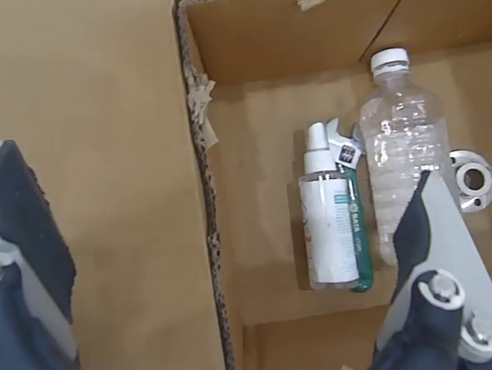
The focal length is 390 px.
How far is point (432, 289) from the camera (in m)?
0.079
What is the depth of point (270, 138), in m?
0.359
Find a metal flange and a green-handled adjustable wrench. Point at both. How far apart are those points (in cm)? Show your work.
Metal flange: at (472, 183), depth ≈ 33.4 cm
Green-handled adjustable wrench: at (360, 244), depth ≈ 31.8 cm
Gap in the image plane ≈ 11.6 cm
Depth gap = 33.4 - 31.8 = 1.6 cm
Straight-line distance = √(gap in the image plane² + depth gap²) = √(11.6² + 1.6²) = 11.7 cm
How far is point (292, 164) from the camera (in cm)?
35.4
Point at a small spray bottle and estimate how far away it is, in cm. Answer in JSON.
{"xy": [325, 227], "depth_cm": 31.3}
